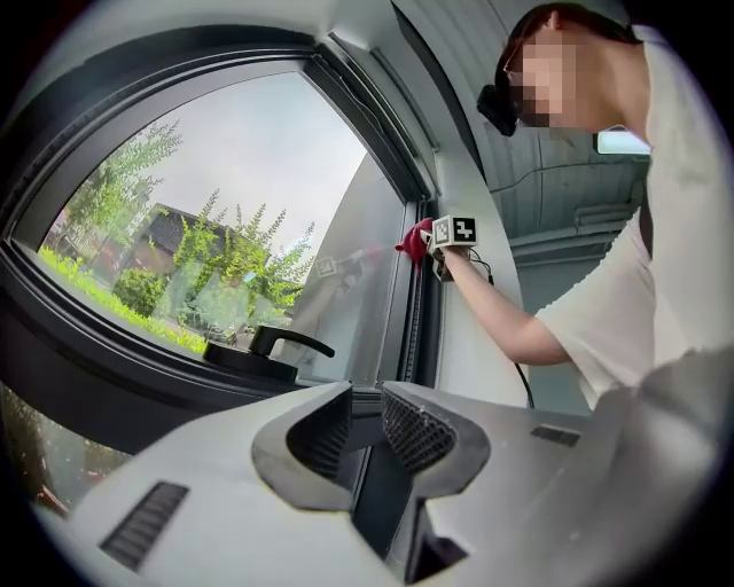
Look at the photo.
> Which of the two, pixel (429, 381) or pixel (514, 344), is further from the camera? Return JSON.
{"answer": "pixel (429, 381)"}
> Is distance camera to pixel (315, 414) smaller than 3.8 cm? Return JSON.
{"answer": false}
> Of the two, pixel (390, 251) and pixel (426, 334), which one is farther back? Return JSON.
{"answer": "pixel (390, 251)"}
